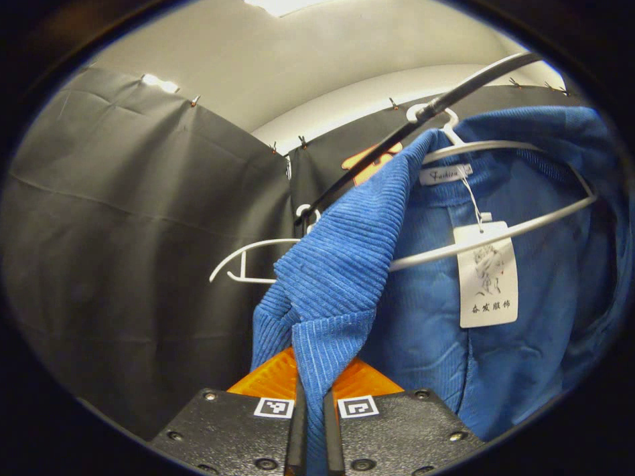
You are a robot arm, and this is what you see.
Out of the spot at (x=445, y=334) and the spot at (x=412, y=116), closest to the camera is the spot at (x=445, y=334).
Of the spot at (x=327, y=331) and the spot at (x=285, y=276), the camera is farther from the spot at (x=285, y=276).
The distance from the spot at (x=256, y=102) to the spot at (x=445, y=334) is 2.444 m.
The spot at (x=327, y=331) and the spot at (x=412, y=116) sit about 0.263 m from each other.
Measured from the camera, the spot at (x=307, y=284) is 0.114 m away.
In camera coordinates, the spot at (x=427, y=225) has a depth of 0.164 m.
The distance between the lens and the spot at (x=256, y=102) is 1.736 m.
